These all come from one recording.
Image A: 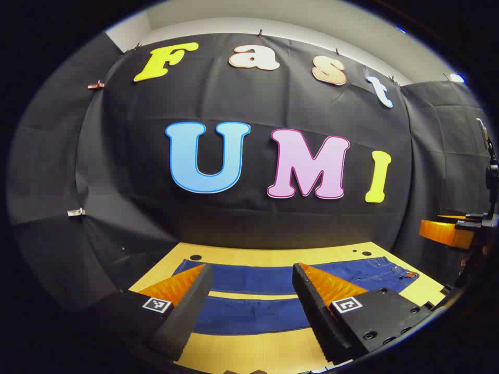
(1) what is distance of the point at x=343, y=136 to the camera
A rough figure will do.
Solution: 25 inches.
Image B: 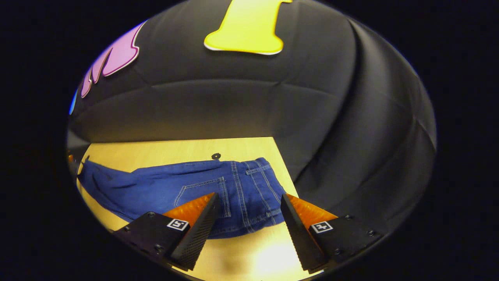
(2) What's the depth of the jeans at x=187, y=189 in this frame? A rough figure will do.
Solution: 9 inches.
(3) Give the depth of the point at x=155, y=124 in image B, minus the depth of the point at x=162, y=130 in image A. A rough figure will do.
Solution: -12 inches.
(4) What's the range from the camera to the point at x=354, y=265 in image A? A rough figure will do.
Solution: 21 inches.
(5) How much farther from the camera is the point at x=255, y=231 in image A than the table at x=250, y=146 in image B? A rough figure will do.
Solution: 13 inches.
